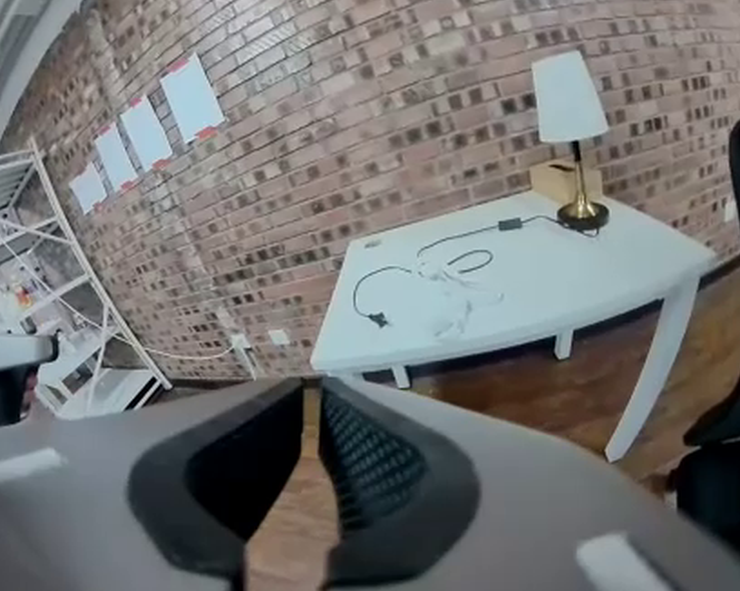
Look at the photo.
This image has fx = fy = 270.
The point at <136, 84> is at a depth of 65.7cm.
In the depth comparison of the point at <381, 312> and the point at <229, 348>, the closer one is the point at <381, 312>.
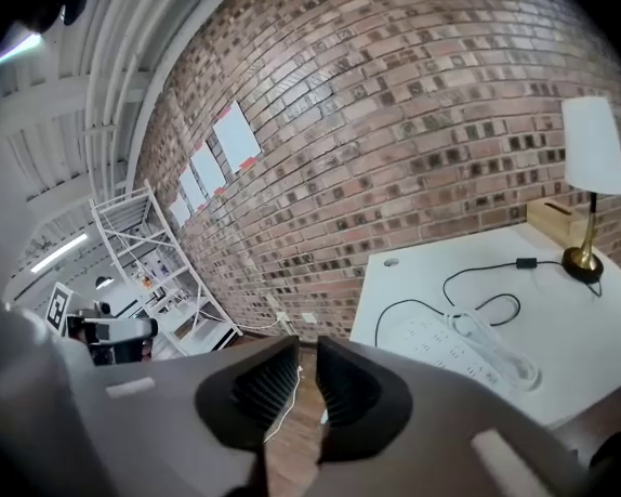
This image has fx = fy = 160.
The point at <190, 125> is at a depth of 72.7cm.
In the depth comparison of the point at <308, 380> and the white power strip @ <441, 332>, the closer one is the white power strip @ <441, 332>.
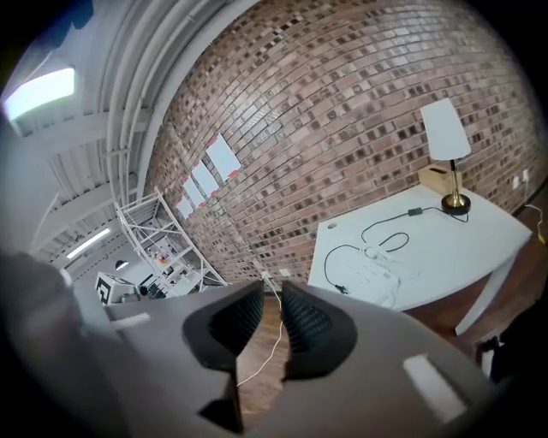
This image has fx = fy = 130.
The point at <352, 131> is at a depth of 52.6cm.
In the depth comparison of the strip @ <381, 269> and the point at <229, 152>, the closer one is the strip @ <381, 269>.
